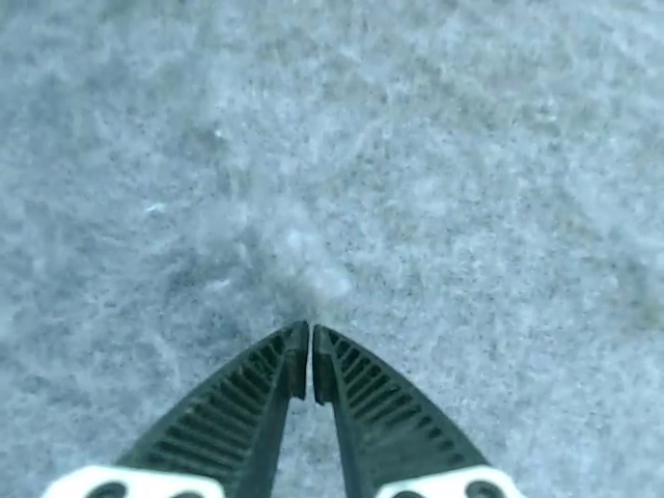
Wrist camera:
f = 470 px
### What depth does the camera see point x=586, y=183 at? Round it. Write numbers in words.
Fourteen centimetres

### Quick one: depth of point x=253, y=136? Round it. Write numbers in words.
Fourteen centimetres

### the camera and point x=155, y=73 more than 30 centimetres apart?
No

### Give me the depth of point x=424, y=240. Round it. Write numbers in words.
Fourteen centimetres

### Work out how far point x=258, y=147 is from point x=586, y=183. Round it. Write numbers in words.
Ten centimetres

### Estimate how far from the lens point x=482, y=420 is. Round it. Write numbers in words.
Thirteen centimetres

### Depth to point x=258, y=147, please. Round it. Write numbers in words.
Fourteen centimetres

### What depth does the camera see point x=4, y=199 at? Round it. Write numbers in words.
Fourteen centimetres

